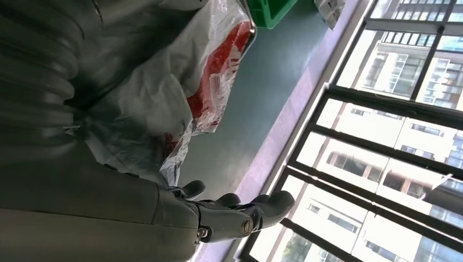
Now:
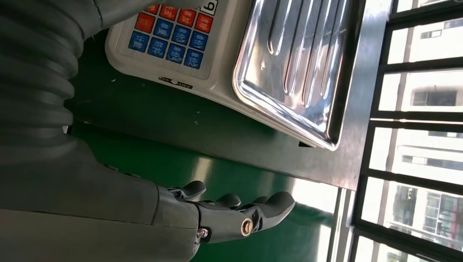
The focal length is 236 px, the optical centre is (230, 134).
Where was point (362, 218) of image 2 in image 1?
[250, 254]
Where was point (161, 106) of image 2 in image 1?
out of view
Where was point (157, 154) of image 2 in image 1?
out of view
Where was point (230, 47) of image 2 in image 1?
out of view
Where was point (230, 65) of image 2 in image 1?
out of view
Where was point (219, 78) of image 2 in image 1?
out of view
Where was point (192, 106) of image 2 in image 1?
out of view
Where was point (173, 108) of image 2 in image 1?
out of view
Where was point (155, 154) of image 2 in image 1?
out of view
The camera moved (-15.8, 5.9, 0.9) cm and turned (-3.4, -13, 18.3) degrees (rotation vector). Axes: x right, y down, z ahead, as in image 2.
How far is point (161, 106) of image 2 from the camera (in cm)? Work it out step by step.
In image 1: out of view, so can't triangulate
Depth by eye ≈ 25.6 cm
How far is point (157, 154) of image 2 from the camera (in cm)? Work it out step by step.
In image 1: out of view, so can't triangulate
Depth by eye ≈ 27.0 cm
